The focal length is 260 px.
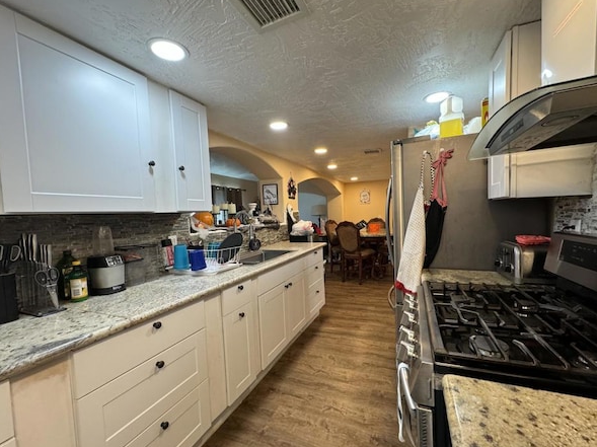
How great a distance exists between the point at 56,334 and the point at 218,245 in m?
1.17

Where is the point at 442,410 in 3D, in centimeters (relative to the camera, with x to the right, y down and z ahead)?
(38, 49, 65)

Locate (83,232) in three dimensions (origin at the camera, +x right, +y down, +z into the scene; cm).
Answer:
(-117, 5, 145)

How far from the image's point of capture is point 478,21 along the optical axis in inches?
45.1

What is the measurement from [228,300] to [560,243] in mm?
1637

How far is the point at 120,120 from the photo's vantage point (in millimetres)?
1382

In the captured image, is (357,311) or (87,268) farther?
(357,311)

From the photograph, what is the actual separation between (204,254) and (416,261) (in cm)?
141

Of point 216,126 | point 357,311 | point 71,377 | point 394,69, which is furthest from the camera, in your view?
point 357,311

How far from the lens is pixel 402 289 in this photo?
1.59 metres

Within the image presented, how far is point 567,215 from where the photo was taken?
49.5 inches

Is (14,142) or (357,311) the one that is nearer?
(14,142)

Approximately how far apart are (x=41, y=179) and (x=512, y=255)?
218cm

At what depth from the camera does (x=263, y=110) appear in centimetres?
209

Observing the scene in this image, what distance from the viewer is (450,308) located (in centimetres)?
99

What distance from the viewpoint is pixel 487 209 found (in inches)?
60.9

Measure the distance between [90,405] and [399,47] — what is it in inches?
79.5

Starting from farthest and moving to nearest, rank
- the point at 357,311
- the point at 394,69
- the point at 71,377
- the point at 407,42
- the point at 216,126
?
the point at 357,311 > the point at 216,126 > the point at 394,69 > the point at 407,42 > the point at 71,377

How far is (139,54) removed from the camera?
1347 mm

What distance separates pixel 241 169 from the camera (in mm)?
5629

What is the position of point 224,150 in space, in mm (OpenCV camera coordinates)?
(-827, -819, 2953)

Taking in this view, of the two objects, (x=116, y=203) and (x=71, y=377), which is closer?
(x=71, y=377)

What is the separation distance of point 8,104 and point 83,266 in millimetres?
782
